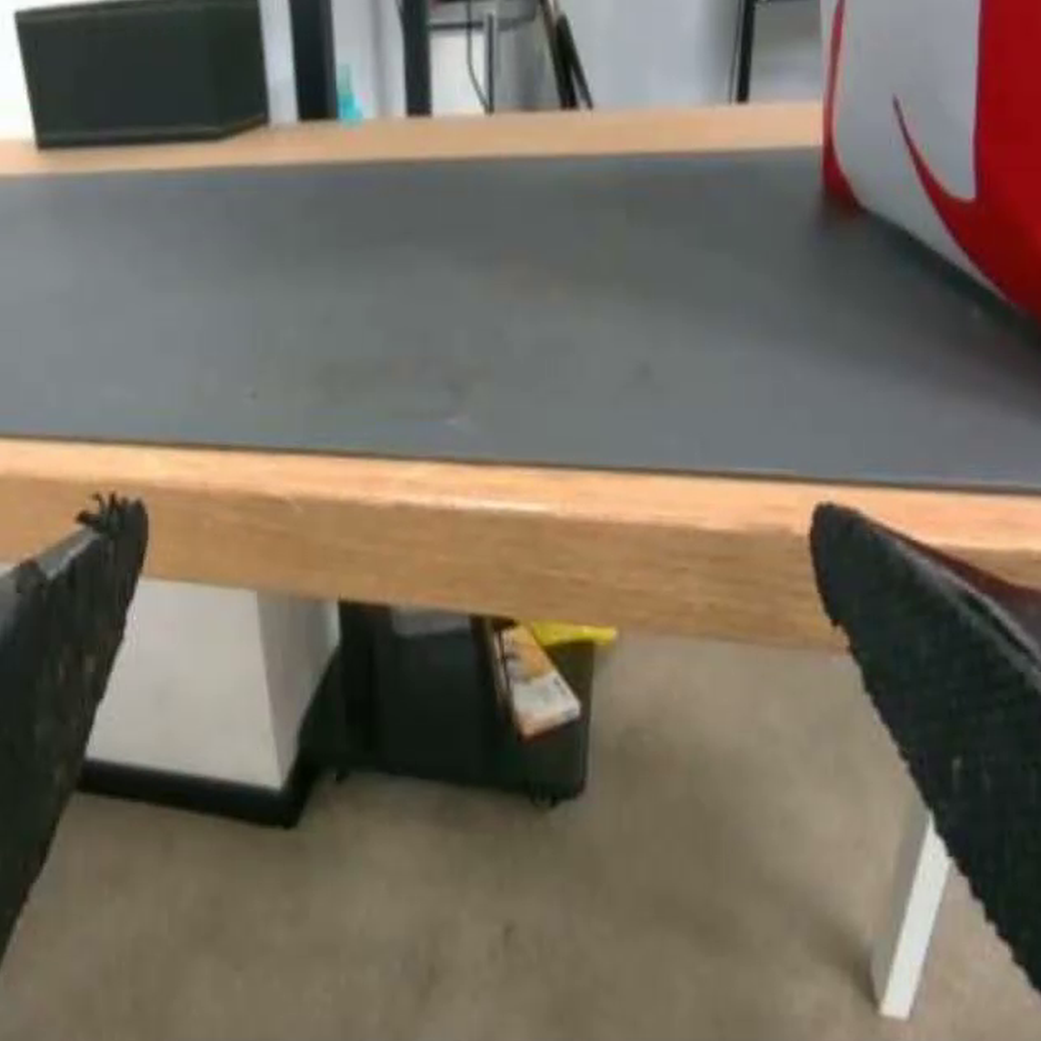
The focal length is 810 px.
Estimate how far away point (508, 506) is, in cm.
22.9
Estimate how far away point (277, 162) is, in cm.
62.6
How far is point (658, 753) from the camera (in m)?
1.26
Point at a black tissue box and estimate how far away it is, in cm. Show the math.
Location: (160, 68)
Opposite edges: (26, 82), (264, 59)
Size in pixels = √((264 - 26)² + (82 - 59)²) = 239 px
Physical size ≈ 22.5 cm
Distance = focal length · physical size / size in pixels = 810 · 22.5 / 239 = 76.3 cm
